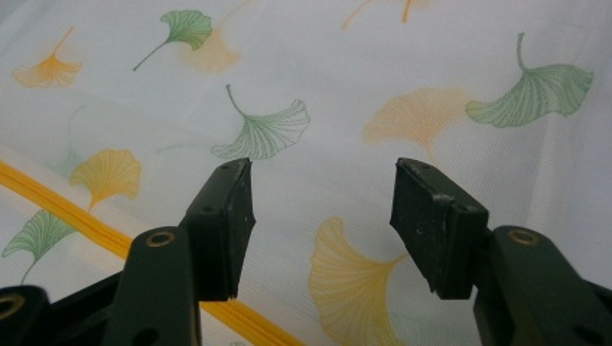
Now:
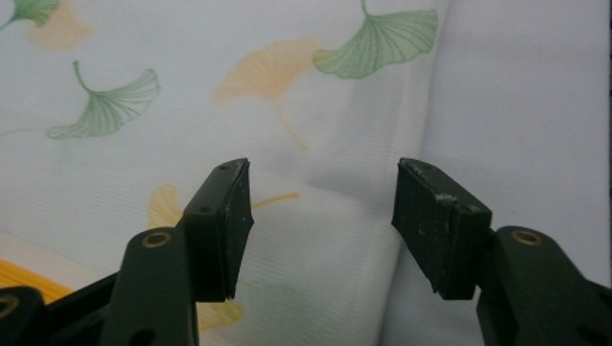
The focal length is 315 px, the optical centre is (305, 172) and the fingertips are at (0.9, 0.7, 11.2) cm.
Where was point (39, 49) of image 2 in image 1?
[194, 70]
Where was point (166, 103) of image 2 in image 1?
[317, 134]
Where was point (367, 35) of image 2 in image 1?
[527, 86]
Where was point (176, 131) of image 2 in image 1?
[330, 164]
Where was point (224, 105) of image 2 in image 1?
[375, 144]
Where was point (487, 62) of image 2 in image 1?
out of view
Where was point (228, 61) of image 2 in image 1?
[377, 102]
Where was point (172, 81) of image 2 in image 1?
[321, 114]
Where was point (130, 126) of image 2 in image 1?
[285, 153]
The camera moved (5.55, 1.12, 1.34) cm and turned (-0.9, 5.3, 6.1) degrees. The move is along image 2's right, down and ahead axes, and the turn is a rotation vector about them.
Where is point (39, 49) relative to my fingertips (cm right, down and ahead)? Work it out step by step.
Match in image 1: (194, 70)
Lens distortion: small
Corrected for the turn = (194, 70) rotated by (0.9, -5.3, -6.1) degrees = (148, 75)
Shift in x = 148 - 39 = 109 px
Pixels from centre = 148 - 305 = -157 px
Depth = (focal length · move right - pixels from centre · move ahead) / shift = (315 · 5.55 - (-157) · 1.34) / 109 = (1748.25 - (-210.38)) / 109 = 1958.63 / 109 = 18.0 cm
Right of the camera ≈ -15.4 cm
Down from the camera ≈ -7.1 cm
From the fingertips = (right, down, depth) - fingertips = (-15.4, -7.1, 18.0) - (0.9, 0.7, 11.2) = (-16.3, -7.8, 6.8) cm
Would closing now pinch that exact spot? no
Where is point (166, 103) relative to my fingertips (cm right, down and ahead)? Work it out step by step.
Match in image 1: (317, 134)
Lens distortion: small
Corrected for the turn = (317, 134) rotated by (0.9, -5.3, -6.1) degrees = (283, 129)
Shift in x = 283 - 166 = 117 px
Pixels from centre = 283 - 305 = -22 px
Depth = (focal length · move right - pixels from centre · move ahead) / shift = (315 · 5.55 - (-22) · 1.34) / 117 = (1748.25 - (-29.48)) / 117 = 1777.73 / 117 = 15.2 cm
Right of the camera = (x - centre x) · depth / focal length = (166 - 305) · 15.2 / 315 = -6.7 cm
Down from the camera = (y - centre y) · depth / focal length = (103 - 172) · 15.2 / 315 = -3.3 cm
From the fingertips = (right, down, depth) - fingertips = (-6.7, -3.3, 15.2) - (0.9, 0.7, 11.2) = (-7.6, -4.0, 4.0) cm
Would closing now pinch that exact spot? no
